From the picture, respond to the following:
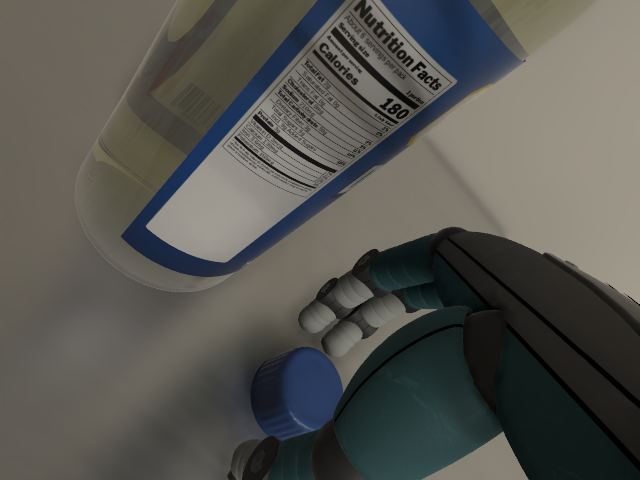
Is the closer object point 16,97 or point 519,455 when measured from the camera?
point 519,455

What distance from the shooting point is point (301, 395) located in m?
0.142

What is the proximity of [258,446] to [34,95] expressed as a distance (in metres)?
0.139

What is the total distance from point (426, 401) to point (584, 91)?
0.372 m

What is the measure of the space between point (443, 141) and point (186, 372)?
34.6 cm

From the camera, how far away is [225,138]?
0.090 metres

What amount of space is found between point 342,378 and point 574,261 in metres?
0.362

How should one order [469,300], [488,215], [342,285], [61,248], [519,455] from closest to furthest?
[519,455] → [469,300] → [61,248] → [342,285] → [488,215]

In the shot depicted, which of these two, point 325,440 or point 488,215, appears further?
point 488,215

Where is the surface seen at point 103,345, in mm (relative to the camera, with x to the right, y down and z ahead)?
(-65, 31, 123)

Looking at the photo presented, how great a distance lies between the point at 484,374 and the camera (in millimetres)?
71

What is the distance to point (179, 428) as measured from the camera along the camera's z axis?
0.127 meters

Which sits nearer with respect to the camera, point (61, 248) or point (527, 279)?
point (527, 279)

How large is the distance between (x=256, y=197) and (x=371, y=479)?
66 millimetres

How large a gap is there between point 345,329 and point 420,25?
0.123 meters

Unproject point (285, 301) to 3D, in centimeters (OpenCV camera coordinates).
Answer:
(-1.5, 2.7, 18.2)

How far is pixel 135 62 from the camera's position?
186mm

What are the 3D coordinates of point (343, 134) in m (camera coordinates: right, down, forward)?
(0.005, -0.022, 0.086)

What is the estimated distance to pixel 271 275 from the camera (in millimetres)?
183

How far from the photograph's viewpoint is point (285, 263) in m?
0.193

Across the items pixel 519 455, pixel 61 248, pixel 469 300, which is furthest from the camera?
pixel 61 248

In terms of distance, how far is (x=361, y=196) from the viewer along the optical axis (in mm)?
270

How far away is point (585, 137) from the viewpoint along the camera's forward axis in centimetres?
36.5
